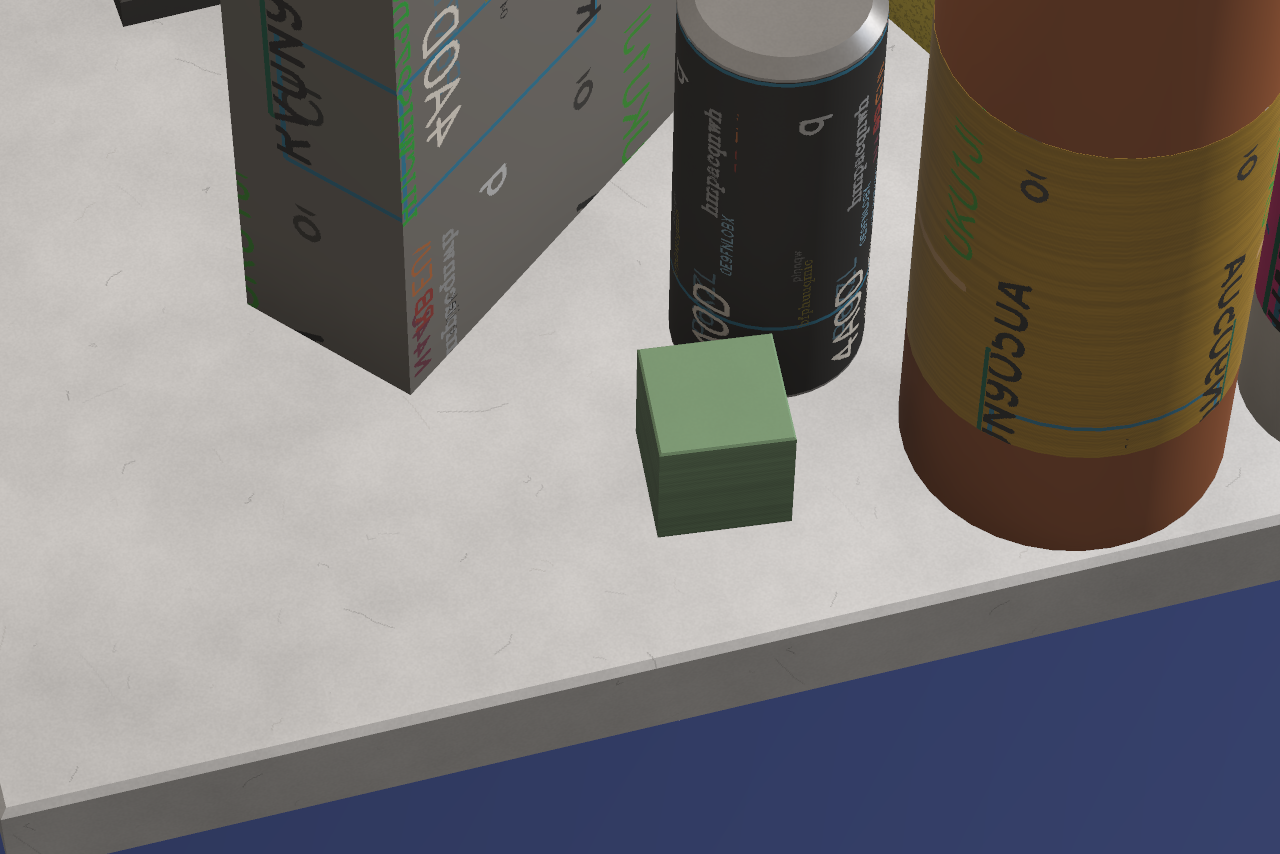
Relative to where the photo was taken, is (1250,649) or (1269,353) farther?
(1250,649)

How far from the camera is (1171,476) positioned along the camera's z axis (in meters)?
1.18

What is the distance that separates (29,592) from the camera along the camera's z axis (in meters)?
1.18

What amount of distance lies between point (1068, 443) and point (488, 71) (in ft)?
0.58

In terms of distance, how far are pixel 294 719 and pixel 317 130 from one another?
150 mm

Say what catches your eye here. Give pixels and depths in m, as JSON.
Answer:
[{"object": "can", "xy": [776, 176], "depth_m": 1.143}]

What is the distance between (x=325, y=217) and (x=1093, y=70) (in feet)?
0.77

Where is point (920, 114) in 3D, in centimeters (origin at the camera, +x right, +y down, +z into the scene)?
(7.9, -8.8, 128.3)

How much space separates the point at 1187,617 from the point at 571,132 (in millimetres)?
782

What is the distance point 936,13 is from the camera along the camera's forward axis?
1087 mm

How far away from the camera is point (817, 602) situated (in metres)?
1.18

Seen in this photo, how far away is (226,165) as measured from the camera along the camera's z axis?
4.162ft

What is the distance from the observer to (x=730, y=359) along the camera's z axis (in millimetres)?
1181

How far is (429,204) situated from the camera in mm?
1171

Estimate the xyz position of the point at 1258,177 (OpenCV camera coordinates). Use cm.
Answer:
(15.0, -6.0, 109.9)

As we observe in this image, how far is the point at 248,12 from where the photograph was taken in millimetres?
1138

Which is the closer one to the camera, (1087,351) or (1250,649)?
(1087,351)

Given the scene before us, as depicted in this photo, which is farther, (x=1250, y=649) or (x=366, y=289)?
(x=1250, y=649)
